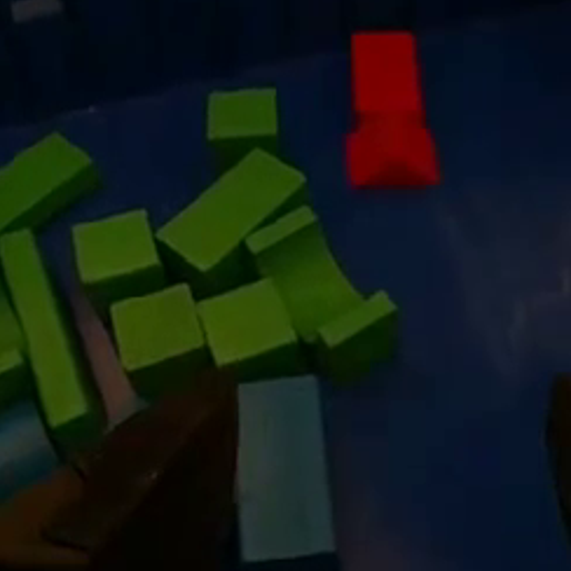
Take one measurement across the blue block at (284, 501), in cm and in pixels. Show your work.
Actual size ≈ 6.0 cm
Edges: (274, 380), (290, 569)
Apparent size = √((290 - 274)² + (569 - 380)²) = 190 px
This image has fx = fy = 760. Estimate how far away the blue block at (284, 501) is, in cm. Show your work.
Depth = focal length · actual size / apparent size = 760 · 6.0 / 190 = 24.0 cm
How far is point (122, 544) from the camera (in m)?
0.063
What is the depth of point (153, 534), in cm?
7.0
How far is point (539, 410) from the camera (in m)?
0.278
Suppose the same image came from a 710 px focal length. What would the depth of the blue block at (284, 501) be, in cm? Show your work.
Depth = focal length · actual size / apparent size = 710 · 6.0 / 190 = 22.4 cm
